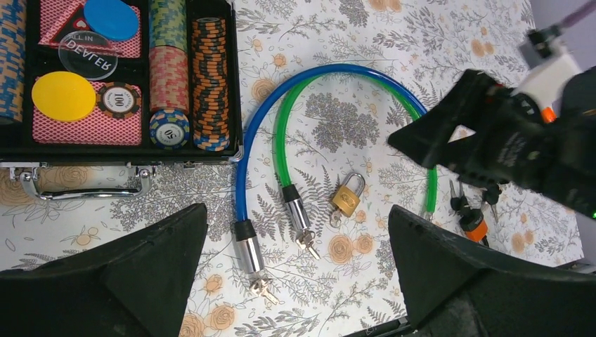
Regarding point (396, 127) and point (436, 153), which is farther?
point (396, 127)

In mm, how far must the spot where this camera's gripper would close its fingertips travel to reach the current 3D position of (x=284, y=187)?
235

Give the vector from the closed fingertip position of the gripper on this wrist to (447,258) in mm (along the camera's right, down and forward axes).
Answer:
(46, 7, -61)

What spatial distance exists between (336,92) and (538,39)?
248 millimetres

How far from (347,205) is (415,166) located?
6.31 inches

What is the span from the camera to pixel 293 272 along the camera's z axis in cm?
38.6

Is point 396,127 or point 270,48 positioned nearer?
point 270,48

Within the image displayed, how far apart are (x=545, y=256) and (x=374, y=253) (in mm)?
438

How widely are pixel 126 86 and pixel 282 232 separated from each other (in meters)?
0.24

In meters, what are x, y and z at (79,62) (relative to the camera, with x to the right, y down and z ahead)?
(-0.222, -0.110, 0.301)

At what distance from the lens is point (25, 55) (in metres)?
0.28

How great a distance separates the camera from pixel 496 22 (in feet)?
2.21

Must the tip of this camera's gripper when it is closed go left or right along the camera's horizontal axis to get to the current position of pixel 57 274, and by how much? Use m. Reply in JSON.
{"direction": "left", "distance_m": 0.046}

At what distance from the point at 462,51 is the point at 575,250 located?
511mm

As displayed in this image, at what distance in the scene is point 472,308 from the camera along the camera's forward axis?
75mm

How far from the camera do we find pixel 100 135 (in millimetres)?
300

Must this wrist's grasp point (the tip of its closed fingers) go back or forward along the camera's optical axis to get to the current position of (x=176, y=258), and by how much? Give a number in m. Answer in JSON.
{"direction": "back", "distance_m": 0.037}

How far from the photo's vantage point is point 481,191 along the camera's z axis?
562mm

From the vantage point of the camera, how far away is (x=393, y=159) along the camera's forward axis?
1.591 ft

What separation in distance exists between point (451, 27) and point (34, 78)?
2.212 feet

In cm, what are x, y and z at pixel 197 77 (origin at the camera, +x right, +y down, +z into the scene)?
(-11.4, -10.6, 33.7)

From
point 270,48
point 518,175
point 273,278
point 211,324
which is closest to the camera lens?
point 518,175

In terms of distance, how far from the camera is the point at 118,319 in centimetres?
7.8

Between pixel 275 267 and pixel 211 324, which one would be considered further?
pixel 275 267

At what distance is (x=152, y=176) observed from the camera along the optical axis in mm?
317

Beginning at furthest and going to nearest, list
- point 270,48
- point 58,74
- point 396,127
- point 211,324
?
point 396,127
point 270,48
point 211,324
point 58,74

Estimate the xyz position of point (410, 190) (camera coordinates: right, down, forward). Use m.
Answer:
(0.179, 0.031, 0.489)
